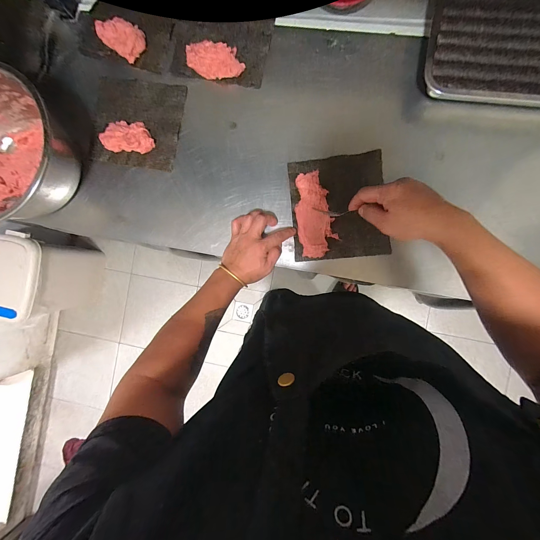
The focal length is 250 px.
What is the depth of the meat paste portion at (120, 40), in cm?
53.3
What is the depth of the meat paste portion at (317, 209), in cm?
49.6
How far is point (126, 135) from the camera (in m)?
0.520
